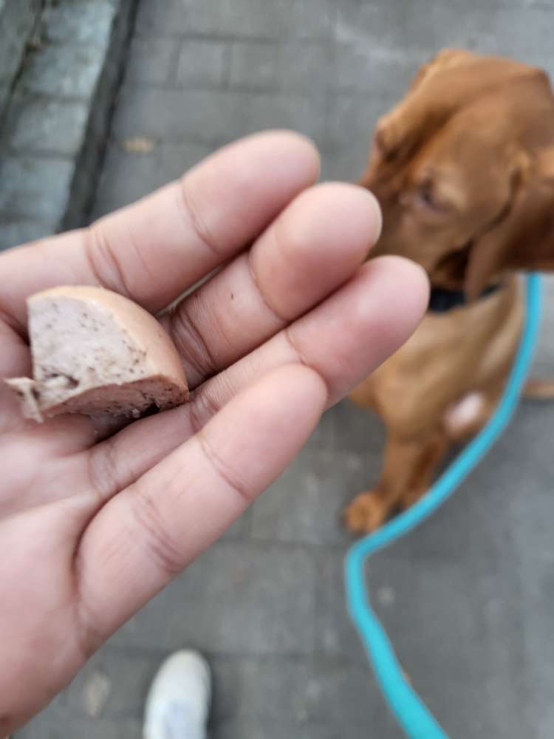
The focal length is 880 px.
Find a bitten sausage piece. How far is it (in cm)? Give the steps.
Position in the image: (97, 357)
Edges: (31, 342), (185, 376)
Size in pixels = √((185 − 31)² + (376 − 342)²) = 158 px
Real size ≈ 3.3 cm
Depth = focal length × real size ÷ size in pixels = 880 × 3.3 ÷ 158 = 18.4 cm
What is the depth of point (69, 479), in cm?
18.8
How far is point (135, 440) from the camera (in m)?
0.191
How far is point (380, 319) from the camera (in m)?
0.180
